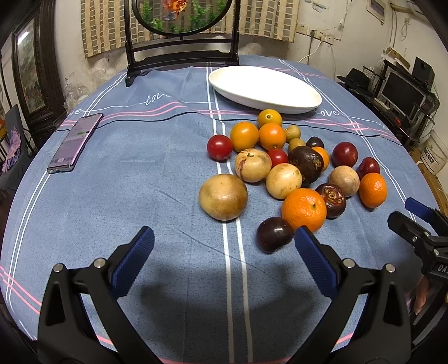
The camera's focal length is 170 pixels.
To bring the purple smartphone horizontally closer to the red tomato near (x=220, y=146), is moving it leftward in the image the wrong way?
Answer: yes
If you tore the picture into two strips with a vertical tear separating the purple smartphone from the larger dark wrinkled fruit near (x=305, y=158), which strip would the purple smartphone be on, the right or left strip?
Answer: left
